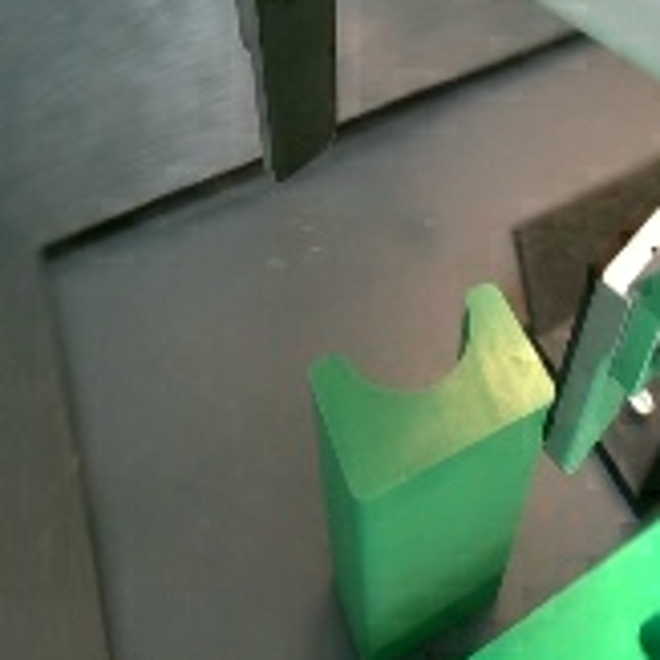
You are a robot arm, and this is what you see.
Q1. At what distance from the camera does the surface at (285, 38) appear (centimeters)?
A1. about 14.9 cm

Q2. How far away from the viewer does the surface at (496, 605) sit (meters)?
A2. about 0.237 m

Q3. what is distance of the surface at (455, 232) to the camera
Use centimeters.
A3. about 33.6 cm

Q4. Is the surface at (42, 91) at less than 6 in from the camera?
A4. no

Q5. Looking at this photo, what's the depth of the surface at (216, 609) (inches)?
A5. about 9.6 in

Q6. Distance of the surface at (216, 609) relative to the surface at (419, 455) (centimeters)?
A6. about 12.4 cm

